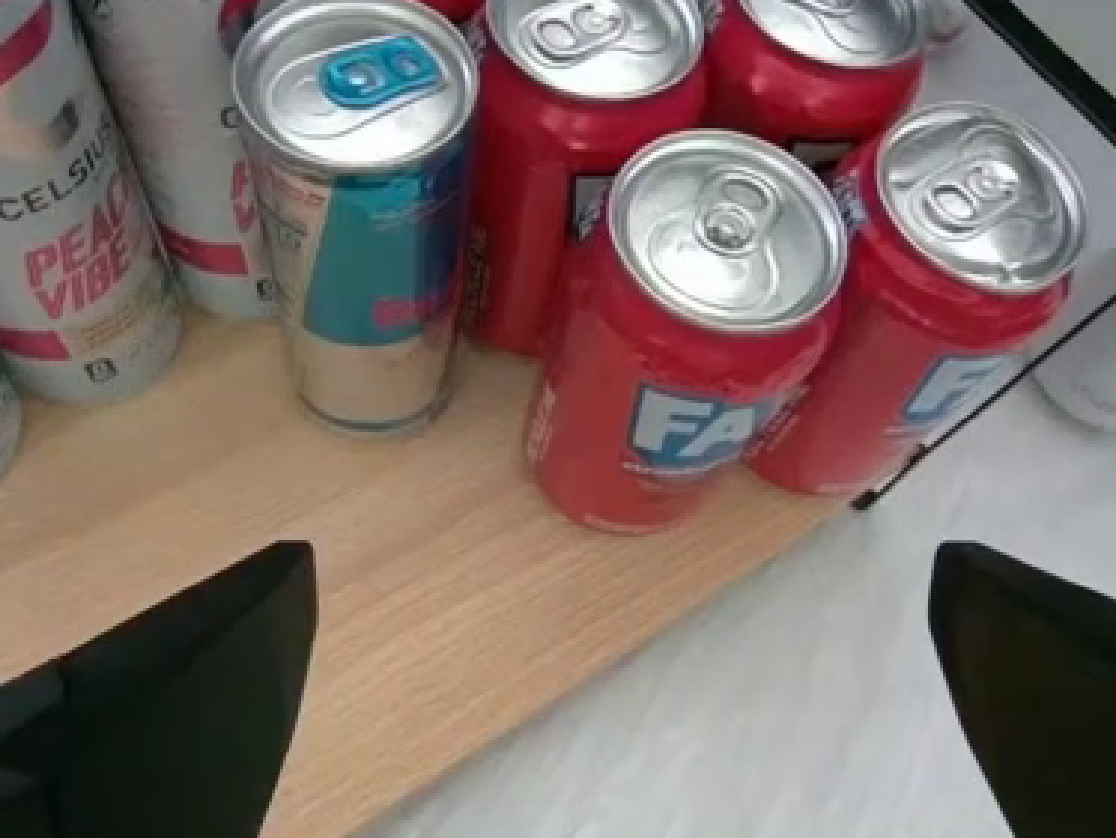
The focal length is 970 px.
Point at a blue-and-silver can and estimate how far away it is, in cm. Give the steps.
Position in the image: (359, 207)
Edge pixels: (261, 210), (466, 210)
Span in the image = 466 - 261 = 205 px
True span ~ 4.6 cm
Depth = focal length * true span / span in the image = 970 * 4.6 / 205 = 21.8 cm
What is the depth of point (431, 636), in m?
0.288
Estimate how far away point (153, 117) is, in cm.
24.0
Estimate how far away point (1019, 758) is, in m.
0.090
